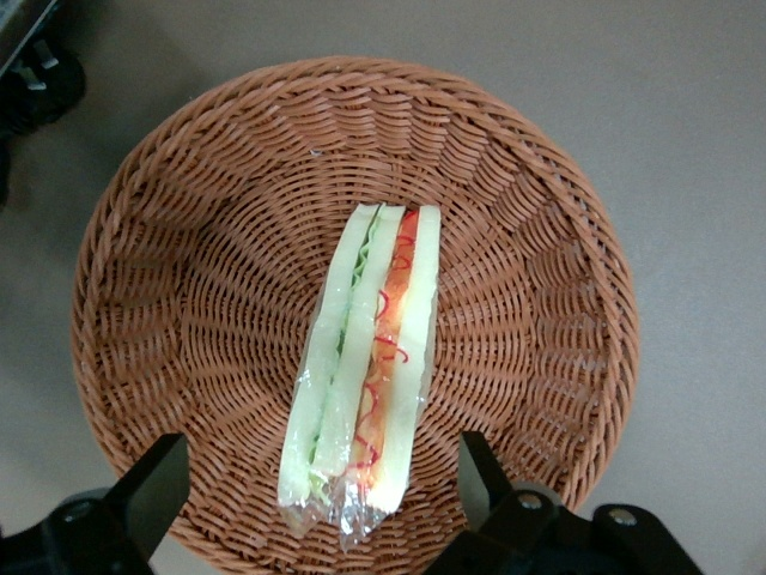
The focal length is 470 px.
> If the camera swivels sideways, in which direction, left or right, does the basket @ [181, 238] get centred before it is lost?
Left
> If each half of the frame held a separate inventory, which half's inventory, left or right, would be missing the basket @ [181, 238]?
Right
